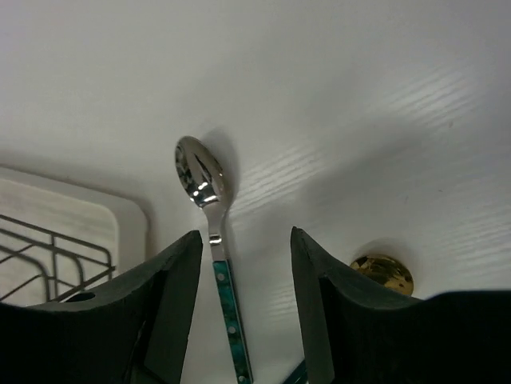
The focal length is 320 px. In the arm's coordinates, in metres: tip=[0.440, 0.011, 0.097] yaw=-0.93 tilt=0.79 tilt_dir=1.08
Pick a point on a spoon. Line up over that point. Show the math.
Spoon: pixel (201, 175)
Going straight down, the gripper lands at: (295, 202)
Gap right in the picture ≈ -0.062 m
Gap up in the picture ≈ 0.019 m
Picture right, in the arm's axes = (cos(yaw), sin(yaw)) = (cos(-0.93), sin(-0.93)) = (0.598, -0.802)
Picture up, in the arm's axes = (-sin(yaw), cos(yaw)) = (0.802, 0.598)
Move = gap right · picture right + gap up · picture up = -0.062 · (0.598, -0.802) + 0.019 · (0.802, 0.598) = (-0.022, 0.061) m
Target = tip + move = (0.440, 0.011) + (-0.022, 0.061) = (0.418, 0.072) m
Distance to move = √((-0.022)² + 0.061²) = 0.065 m
Lined up already (within 0.02 m)? 0.065 ≥ 0.02, so no
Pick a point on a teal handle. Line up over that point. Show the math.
Teal handle: pixel (222, 270)
Going straight down, the gripper lands at: (295, 202)
Gap right in the picture ≈ -0.056 m
Gap up in the picture ≈ -0.057 m
Picture right, in the arm's axes = (cos(yaw), sin(yaw)) = (cos(-0.93), sin(-0.93)) = (0.598, -0.802)
Picture up, in the arm's axes = (-sin(yaw), cos(yaw)) = (0.802, 0.598)
Move = gap right · picture right + gap up · picture up = -0.056 · (0.598, -0.802) + (-0.057) · (0.802, 0.598) = (-0.079, 0.011) m
Target = tip + move = (0.440, 0.011) + (-0.079, 0.011) = (0.361, 0.022) m
Distance to move = √((-0.079)² + 0.011²) = 0.080 m
Lined up already (within 0.02 m)? 0.080 ≥ 0.02, so no
